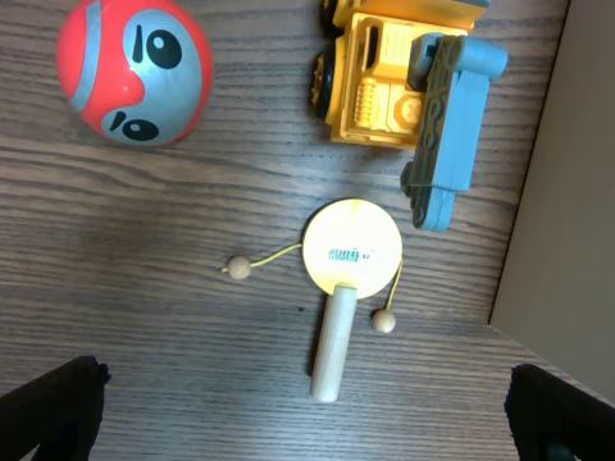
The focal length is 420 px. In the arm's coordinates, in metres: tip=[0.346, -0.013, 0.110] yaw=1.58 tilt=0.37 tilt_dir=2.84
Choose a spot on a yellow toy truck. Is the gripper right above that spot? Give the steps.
Yellow toy truck: pixel (367, 101)
Going straight down, the gripper lands at: (278, 271)
Error right in the picture ≈ 0.029 m
Error up in the picture ≈ 0.076 m
Picture right, in the arm's axes = (cos(yaw), sin(yaw)) = (cos(1.58), sin(1.58)) = (-0.009, 1.000)
Picture up, in the arm's axes = (-sin(yaw), cos(yaw)) = (-1.000, -0.009)
Move = error right · picture right + error up · picture up = 0.029 · (-0.009, 1.000) + 0.076 · (-1.000, -0.009) = (-0.076, 0.028) m
Target = tip + move = (0.346, -0.013) + (-0.076, 0.028) = (0.270, 0.015) m
Distance to move = √((-0.076)² + 0.028²) = 0.081 m
Lined up (within 0.02 m)? 0.081 ≥ 0.02, so no
